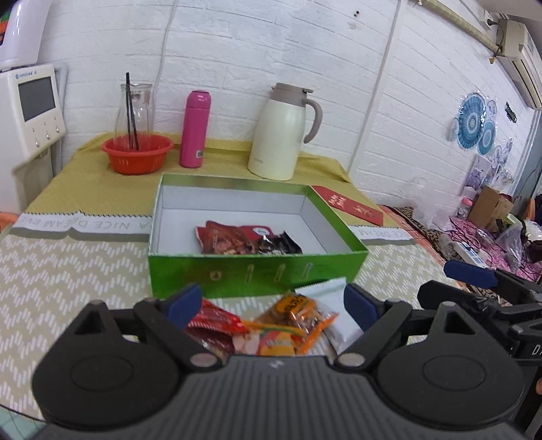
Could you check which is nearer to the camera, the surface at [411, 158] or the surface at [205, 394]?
surface at [205, 394]
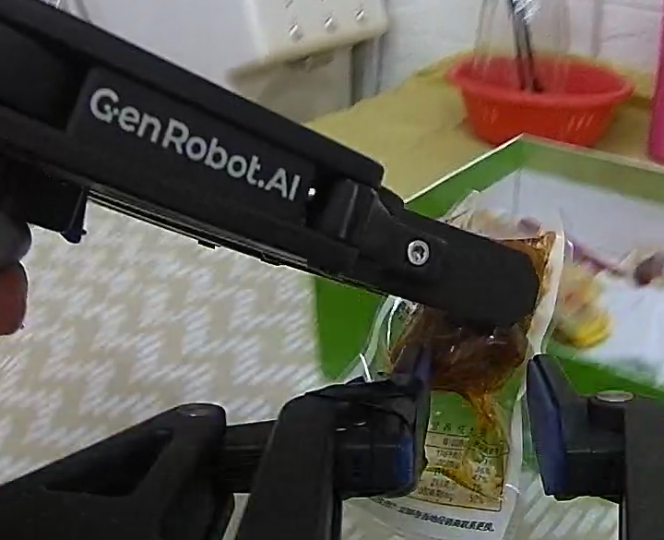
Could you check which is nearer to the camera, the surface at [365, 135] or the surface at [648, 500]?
surface at [648, 500]
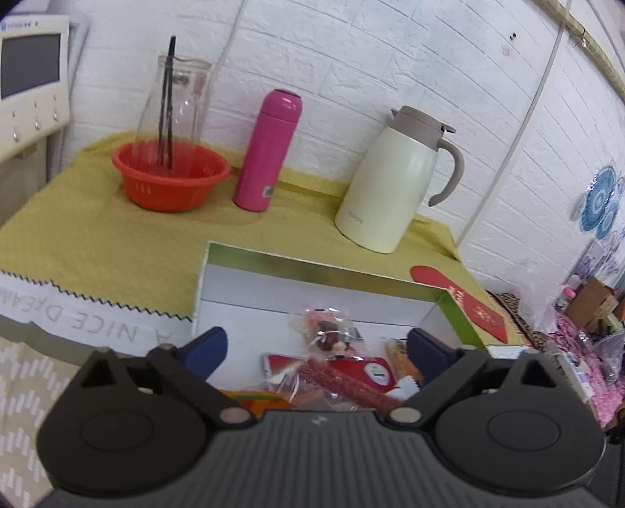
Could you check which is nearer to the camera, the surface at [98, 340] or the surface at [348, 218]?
surface at [98, 340]
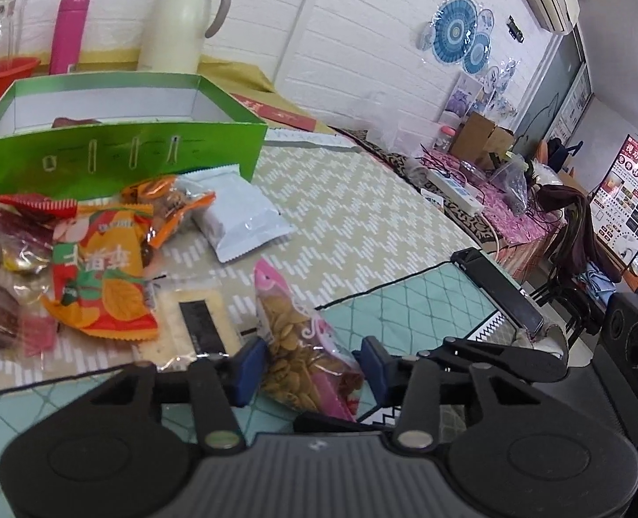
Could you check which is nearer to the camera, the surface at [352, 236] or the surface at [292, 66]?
surface at [352, 236]
